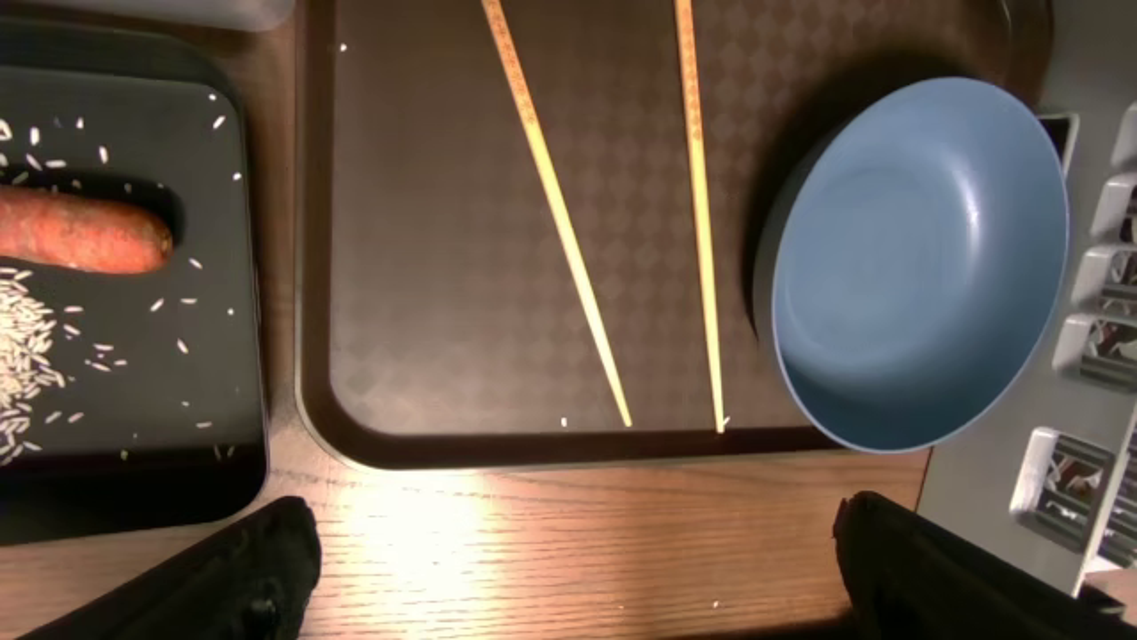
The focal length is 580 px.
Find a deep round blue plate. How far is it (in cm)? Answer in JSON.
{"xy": [921, 249], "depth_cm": 35.7}
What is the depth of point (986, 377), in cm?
34.7
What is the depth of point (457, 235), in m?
0.275
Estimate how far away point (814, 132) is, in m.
0.320
